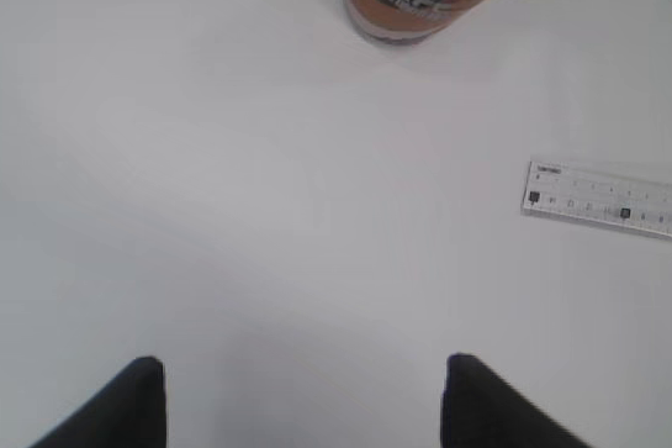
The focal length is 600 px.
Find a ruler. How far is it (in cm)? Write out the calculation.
Location: (602, 199)
Edge pixels: (604, 226), (613, 174)
Apparent span = √((613 − 604)² + (226 − 174)²) = 53 px
True span ≈ 2.8 cm
Distance from the camera = focal length × true span / apparent span = 600 × 2.8 / 53 = 31.7 cm
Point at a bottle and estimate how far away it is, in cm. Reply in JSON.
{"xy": [398, 4], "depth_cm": 24.6}
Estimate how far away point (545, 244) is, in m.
0.321
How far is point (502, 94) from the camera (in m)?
0.313
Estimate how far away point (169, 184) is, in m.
0.287
